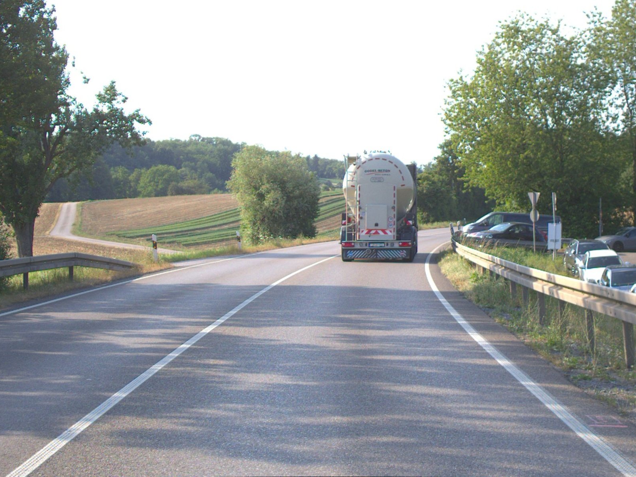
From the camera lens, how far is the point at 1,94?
29.2m

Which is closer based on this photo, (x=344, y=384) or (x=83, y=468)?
(x=83, y=468)

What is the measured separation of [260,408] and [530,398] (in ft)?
7.82

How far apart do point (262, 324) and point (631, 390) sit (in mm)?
7733

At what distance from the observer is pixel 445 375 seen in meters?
13.2

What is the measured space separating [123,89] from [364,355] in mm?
46360

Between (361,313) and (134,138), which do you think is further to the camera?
(134,138)

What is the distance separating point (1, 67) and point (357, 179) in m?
17.5

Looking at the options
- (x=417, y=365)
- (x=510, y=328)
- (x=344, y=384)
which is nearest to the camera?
(x=344, y=384)

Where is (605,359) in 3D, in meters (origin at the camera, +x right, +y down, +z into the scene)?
(3.04, 1.27, 14.43)

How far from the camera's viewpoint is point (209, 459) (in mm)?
8532

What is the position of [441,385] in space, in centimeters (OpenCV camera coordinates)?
(110, 130, 1211)

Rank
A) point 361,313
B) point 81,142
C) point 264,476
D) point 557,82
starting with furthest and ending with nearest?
point 557,82 > point 81,142 > point 361,313 > point 264,476

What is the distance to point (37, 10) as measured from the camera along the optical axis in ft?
107

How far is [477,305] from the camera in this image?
75.9 ft

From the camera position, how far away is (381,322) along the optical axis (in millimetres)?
19510

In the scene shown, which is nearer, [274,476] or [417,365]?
[274,476]

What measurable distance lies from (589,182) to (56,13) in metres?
51.9

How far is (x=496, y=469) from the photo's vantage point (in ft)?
27.0

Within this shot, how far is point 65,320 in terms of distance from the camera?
19.8 m

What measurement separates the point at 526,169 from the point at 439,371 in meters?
67.4

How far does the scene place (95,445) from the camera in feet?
29.8

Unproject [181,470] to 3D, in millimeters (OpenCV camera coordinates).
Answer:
(-812, 1374, 8113)
